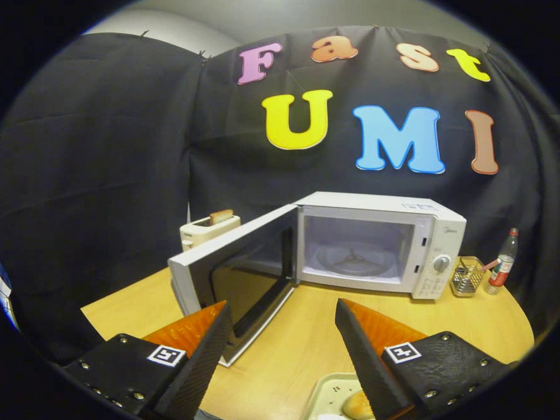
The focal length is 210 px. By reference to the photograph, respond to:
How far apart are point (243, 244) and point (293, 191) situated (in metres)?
0.621

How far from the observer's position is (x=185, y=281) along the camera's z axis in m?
0.181

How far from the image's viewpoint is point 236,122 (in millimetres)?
918

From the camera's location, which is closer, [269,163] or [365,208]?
[365,208]

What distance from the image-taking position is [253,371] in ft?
0.774

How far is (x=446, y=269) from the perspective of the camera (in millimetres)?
335

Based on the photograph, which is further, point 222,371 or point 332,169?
point 332,169

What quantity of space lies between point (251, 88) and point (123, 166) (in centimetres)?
72.5

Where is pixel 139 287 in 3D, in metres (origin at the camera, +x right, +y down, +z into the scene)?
(-0.414, 0.250, 0.471)

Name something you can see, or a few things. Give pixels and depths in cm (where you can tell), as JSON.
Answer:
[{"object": "white microwave", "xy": [380, 239]}, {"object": "bread roll", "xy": [356, 406]}, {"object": "cream toaster", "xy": [208, 229], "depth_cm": 56.8}, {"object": "glass turntable", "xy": [352, 259]}, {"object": "wire holder", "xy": [466, 276]}, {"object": "pale tray", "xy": [326, 406]}]

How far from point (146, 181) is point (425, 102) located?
1.231 meters

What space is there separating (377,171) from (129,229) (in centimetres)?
106.0

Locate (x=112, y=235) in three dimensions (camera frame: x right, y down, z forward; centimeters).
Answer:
(-70.4, 10.7, 66.1)

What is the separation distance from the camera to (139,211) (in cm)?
78.5

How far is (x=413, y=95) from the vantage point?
567mm

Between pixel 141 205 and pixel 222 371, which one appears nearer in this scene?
pixel 222 371

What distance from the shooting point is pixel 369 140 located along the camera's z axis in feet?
2.320

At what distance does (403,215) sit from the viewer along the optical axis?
0.385 metres
